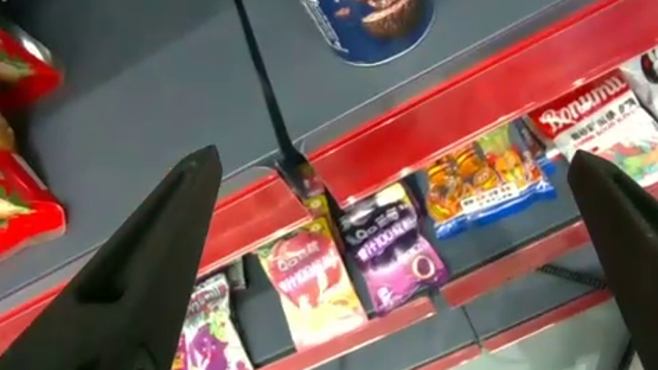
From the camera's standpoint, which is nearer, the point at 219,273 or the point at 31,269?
the point at 31,269

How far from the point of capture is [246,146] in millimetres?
267

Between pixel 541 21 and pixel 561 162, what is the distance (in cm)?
42.0

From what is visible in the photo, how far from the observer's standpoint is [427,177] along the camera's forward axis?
62.6 centimetres

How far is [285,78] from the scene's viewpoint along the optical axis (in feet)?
0.906

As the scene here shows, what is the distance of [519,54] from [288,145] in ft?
0.436

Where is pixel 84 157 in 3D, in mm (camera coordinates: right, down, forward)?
(-167, -18, 325)

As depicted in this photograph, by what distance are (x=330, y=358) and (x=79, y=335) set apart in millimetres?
624

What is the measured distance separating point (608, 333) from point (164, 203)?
1.054 m

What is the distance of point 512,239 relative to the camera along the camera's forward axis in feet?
1.898

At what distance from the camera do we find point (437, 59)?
23.6 cm

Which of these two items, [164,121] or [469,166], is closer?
[164,121]

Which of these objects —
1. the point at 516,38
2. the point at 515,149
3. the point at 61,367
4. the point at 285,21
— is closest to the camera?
the point at 61,367

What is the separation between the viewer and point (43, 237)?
30.5 centimetres

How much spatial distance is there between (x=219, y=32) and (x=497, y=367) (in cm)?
91.3

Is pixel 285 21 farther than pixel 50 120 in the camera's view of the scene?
No

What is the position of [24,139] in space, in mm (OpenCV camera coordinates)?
(-231, -34, 365)

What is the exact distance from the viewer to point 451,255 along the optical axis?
0.600 metres

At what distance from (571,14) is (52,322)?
243 millimetres

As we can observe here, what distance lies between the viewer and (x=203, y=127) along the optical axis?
28.8cm

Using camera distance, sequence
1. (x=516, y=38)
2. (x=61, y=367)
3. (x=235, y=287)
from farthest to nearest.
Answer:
1. (x=235, y=287)
2. (x=516, y=38)
3. (x=61, y=367)

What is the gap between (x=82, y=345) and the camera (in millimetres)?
73

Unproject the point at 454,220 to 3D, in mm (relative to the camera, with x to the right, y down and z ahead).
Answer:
(166, 48, 593)
